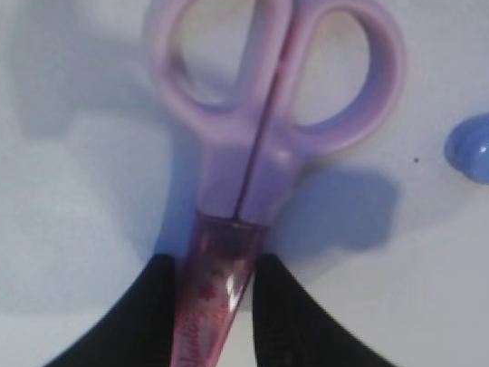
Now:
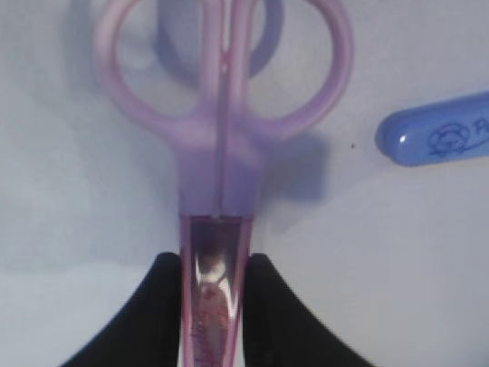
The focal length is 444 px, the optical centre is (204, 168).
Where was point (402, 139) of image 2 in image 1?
[483, 149]
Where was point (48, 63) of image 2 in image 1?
[42, 81]
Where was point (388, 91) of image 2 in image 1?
[462, 91]
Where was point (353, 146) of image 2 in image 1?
[417, 160]
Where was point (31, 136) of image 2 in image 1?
[30, 164]
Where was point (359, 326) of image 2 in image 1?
[422, 361]
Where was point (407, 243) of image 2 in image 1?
[481, 269]
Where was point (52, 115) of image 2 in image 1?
[52, 140]
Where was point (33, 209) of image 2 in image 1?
[40, 244]
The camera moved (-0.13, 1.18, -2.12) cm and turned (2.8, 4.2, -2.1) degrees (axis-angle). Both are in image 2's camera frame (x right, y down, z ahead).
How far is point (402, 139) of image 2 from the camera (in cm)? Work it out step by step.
Match in image 1: (483, 149)
Lens distortion: small
Corrected for the turn = (483, 149) rotated by (-2.8, -4.2, 2.1) degrees = (440, 180)
Shift in y = 180 - 139 = 41 px
Pixels from centre = 180 - 168 = 12 px
Depth = (focal length * move down - pixels from centre * move ahead) / shift = (444 * 1.18 - 12 * (-2.12)) / 41 = (523.92 - (-25.44)) / 41 = 549.36 / 41 = 13.4 cm
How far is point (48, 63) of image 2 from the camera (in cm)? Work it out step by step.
Match in image 1: (42, 81)
Lens distortion: small
Corrected for the turn = (42, 81) rotated by (-2.8, -4.2, 2.1) degrees = (9, 95)
Shift in x = 9 - 48 = -39 px
Pixels from centre = 9 - 204 = -195 px
Depth = (focal length * move right - pixels from centre * move ahead) / shift = (444 * (-0.13) - (-195) * (-2.12)) / (-39) = (-57.72 - 413.4) / (-39) = -471.12 / (-39) = 12.1 cm
